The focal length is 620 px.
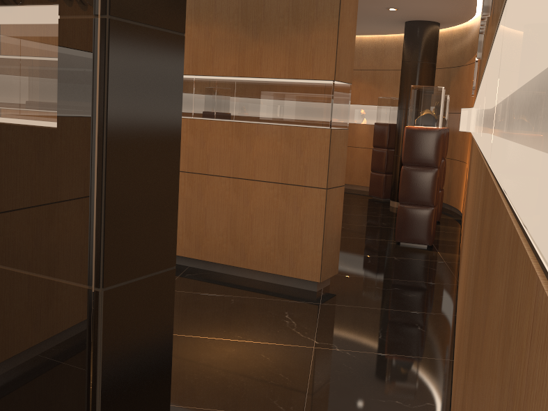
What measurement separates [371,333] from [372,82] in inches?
369

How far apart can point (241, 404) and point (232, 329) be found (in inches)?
44.7

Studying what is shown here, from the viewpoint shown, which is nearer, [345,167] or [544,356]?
[544,356]

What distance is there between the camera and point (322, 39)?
5169 millimetres

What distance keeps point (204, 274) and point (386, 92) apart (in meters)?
8.21

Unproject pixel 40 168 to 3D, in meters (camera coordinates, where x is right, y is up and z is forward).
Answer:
(-0.65, 0.10, 1.75)

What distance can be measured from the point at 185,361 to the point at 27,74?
2542 mm

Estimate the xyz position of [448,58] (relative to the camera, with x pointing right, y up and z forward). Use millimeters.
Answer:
(3245, 2746, 11355)

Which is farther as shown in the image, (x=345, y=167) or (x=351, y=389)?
(x=345, y=167)

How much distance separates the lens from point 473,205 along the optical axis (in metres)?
2.70

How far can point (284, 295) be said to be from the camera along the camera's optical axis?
5330mm

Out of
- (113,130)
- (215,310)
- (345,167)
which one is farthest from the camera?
(345,167)

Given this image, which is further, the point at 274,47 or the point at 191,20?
the point at 191,20

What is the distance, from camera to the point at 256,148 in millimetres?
5579

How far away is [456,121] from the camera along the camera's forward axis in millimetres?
10968

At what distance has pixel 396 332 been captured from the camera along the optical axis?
455cm

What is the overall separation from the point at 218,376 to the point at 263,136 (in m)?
2.49

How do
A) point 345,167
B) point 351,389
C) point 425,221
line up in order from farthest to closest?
1. point 425,221
2. point 345,167
3. point 351,389

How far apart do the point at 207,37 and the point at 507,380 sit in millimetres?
5489

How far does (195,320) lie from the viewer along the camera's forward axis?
180 inches

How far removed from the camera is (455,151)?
36.0 ft

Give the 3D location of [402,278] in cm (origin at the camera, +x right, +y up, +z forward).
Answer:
(127, -73, 611)

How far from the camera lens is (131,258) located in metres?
2.17
